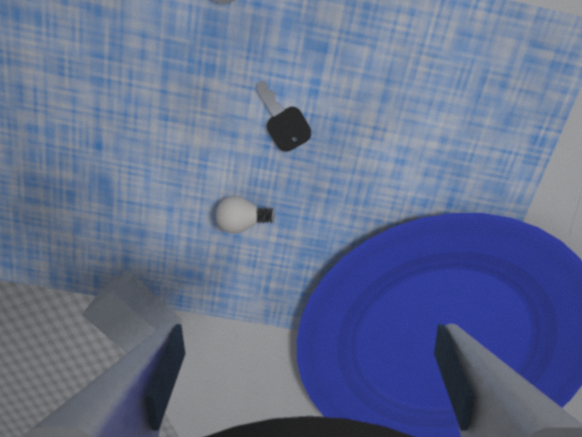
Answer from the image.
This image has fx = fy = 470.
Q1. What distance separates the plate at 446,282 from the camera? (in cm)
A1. The depth is 35.7cm.

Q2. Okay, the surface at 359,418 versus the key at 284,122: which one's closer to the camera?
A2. The closer one is the key at 284,122.

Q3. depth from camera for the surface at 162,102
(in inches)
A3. That's 12.4in.

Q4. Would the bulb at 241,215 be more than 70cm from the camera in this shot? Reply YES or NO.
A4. NO

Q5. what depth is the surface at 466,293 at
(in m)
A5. Looks like 0.360m.

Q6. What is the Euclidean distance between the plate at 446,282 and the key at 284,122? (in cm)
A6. ~17.1cm

